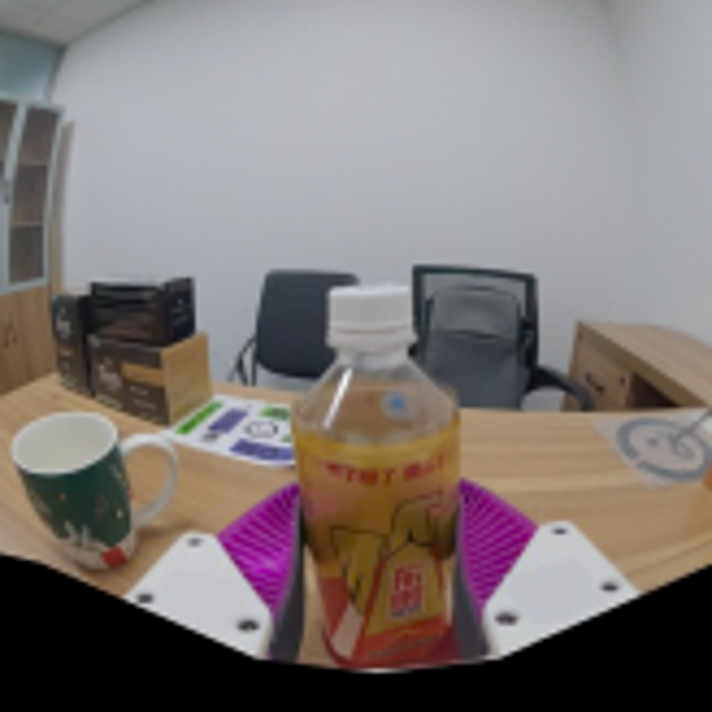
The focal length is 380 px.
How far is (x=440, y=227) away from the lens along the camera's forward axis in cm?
142.3

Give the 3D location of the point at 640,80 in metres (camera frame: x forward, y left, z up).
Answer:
(0.927, -1.235, 1.189)

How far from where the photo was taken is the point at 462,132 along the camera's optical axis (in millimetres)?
1293

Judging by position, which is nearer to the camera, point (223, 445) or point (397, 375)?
point (397, 375)

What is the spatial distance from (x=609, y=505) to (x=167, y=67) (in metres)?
2.361

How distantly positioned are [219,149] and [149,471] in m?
1.610

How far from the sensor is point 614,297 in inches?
53.62

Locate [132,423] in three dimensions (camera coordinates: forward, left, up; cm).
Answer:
(40.6, 27.8, -8.8)

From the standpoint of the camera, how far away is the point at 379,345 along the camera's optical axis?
108mm

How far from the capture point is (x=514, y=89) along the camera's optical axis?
118.8cm

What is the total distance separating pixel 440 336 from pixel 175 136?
1.582m

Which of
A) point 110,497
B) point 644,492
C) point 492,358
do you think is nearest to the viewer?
point 110,497

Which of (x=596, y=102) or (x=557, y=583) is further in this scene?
(x=596, y=102)

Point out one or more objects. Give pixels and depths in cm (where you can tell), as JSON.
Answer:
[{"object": "clear plastic bottle", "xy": [379, 505]}, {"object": "cabinet", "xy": [10, 214]}, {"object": "wooden table", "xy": [609, 505], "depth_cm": 27.4}, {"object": "dark green mug", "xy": [75, 484], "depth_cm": 16.4}]

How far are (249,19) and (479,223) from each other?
1541 mm

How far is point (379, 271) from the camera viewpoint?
151.3 centimetres

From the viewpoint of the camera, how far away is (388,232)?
1462 millimetres

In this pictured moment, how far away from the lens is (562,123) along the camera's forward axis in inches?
47.08
